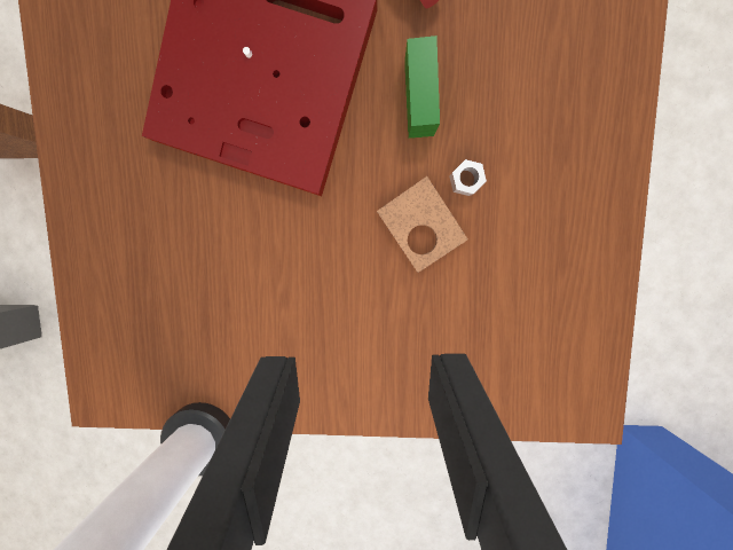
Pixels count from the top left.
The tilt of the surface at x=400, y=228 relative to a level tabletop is 0°.
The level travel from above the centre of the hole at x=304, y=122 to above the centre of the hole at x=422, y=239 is 7.1 in.
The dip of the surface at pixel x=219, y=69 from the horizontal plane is 0°.
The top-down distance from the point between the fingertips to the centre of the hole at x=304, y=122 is 7.2 in.
